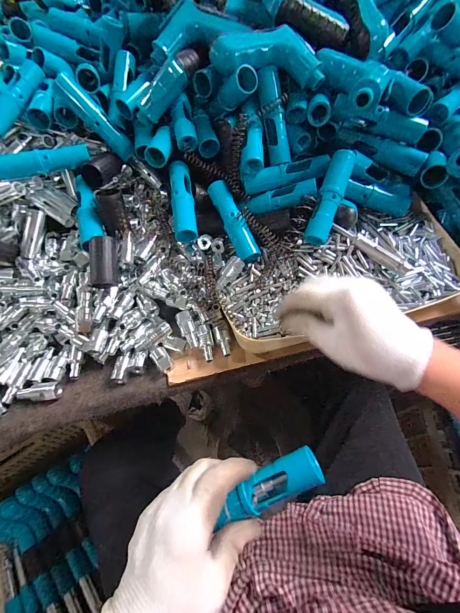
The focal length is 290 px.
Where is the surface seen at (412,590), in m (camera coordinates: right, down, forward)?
(0.213, 0.331, 0.334)

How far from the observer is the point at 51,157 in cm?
41.5

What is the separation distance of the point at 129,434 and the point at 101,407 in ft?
1.329

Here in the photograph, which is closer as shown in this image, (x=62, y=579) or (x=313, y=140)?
(x=313, y=140)

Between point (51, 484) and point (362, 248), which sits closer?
point (362, 248)

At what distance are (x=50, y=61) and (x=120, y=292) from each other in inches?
16.28

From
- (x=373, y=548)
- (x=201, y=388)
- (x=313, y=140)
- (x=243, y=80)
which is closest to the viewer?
(x=373, y=548)

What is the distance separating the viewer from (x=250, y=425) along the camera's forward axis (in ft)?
3.001

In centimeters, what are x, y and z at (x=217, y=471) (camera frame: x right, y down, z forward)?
(-1.0, 13.4, 23.3)

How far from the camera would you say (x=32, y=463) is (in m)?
0.732

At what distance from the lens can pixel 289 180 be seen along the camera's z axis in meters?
0.407

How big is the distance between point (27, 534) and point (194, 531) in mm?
773

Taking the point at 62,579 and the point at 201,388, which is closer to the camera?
the point at 62,579

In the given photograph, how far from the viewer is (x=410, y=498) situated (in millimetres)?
400

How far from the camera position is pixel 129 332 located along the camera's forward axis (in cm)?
39.3

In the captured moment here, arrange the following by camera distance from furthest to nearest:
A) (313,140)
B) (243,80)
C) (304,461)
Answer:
(313,140)
(243,80)
(304,461)

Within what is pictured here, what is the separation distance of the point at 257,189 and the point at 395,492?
474mm

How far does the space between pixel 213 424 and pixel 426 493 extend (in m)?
0.631

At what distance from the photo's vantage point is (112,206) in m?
0.395

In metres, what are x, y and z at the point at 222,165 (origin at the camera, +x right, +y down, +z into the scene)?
(-0.011, -0.207, 0.420)

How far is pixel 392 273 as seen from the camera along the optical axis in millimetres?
372

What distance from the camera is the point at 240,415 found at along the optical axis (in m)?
0.927

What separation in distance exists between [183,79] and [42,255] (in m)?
0.326
